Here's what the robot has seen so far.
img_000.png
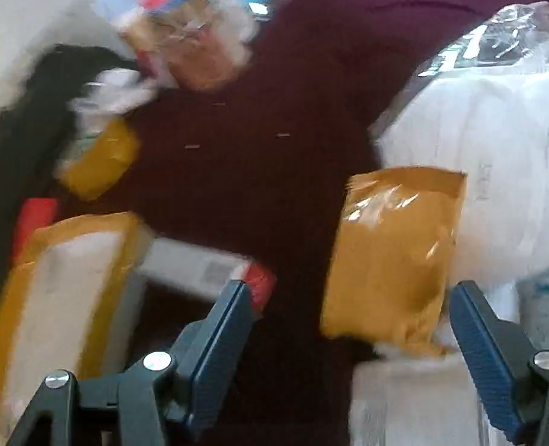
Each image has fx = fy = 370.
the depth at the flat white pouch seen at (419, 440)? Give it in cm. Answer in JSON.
{"result_cm": 12.2}
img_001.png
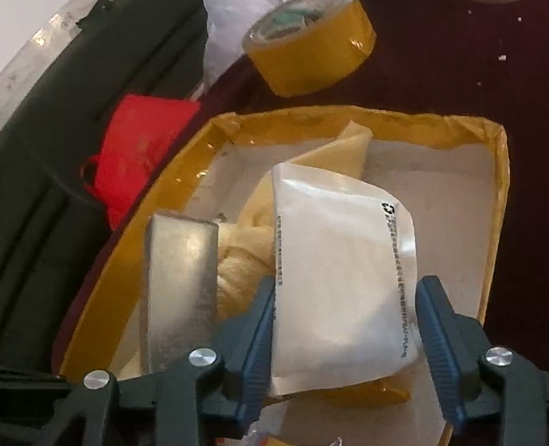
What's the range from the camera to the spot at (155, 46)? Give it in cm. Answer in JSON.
{"result_cm": 106.5}
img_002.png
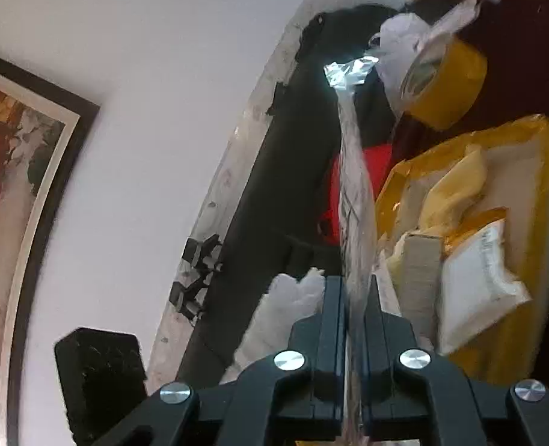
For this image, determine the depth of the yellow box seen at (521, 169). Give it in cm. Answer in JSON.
{"result_cm": 21.1}
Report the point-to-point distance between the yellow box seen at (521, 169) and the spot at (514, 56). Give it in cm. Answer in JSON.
{"result_cm": 14.9}
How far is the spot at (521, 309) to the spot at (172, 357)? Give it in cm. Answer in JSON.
{"result_cm": 151.6}
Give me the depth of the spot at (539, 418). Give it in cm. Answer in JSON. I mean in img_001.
{"result_cm": 4.9}
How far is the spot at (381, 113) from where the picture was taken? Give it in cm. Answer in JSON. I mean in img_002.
{"result_cm": 124.0}
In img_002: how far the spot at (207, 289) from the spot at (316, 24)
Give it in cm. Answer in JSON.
{"result_cm": 117.1}
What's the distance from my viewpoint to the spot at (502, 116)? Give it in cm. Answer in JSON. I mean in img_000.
{"result_cm": 12.3}
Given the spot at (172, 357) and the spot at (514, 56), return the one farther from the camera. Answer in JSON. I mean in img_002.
{"result": "spot at (172, 357)"}
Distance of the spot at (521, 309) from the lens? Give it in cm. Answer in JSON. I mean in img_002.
{"result_cm": 16.2}
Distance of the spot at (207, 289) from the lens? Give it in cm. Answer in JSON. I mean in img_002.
{"result_cm": 137.2}
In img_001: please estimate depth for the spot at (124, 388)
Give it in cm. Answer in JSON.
{"result_cm": 7.8}
